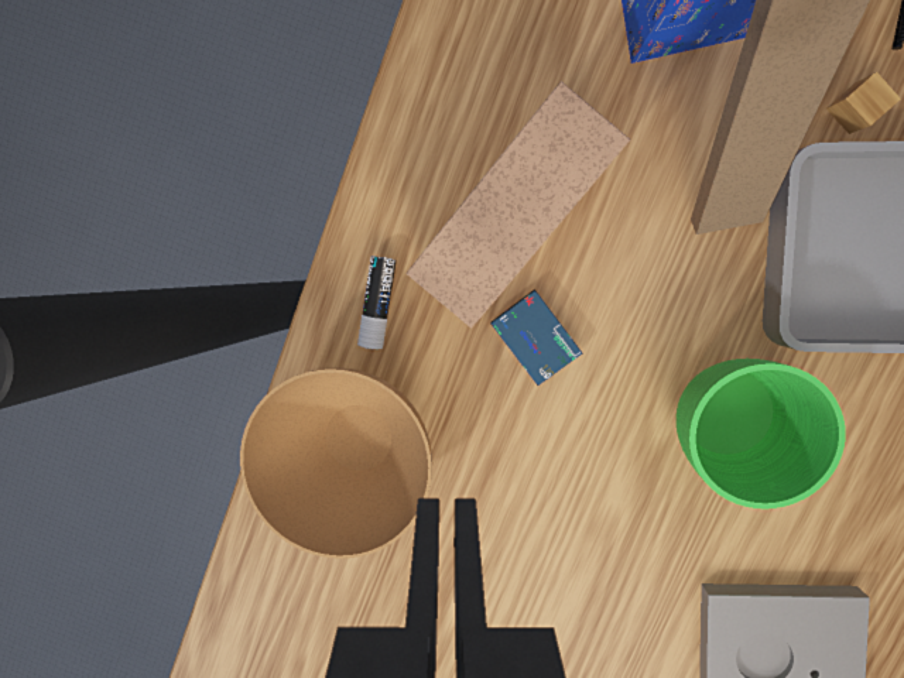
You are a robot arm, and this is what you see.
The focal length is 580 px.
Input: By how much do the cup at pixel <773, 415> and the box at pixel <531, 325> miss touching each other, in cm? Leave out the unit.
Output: 7.0
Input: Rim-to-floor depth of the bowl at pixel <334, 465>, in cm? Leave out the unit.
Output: 6.3
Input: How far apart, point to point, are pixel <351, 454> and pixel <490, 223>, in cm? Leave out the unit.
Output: 21.2
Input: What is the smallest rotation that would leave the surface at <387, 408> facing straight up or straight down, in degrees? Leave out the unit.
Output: 43
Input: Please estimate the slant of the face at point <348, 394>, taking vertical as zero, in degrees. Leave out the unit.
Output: 47
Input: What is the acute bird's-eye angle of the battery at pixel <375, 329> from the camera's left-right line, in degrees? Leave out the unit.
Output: 80
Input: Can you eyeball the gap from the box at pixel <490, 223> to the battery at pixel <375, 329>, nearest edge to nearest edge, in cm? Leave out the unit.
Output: 2.0
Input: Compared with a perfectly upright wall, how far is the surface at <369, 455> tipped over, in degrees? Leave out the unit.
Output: 90
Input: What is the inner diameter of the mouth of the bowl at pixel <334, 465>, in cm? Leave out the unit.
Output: 12.2
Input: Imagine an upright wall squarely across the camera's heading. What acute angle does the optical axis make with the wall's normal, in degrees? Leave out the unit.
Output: 81
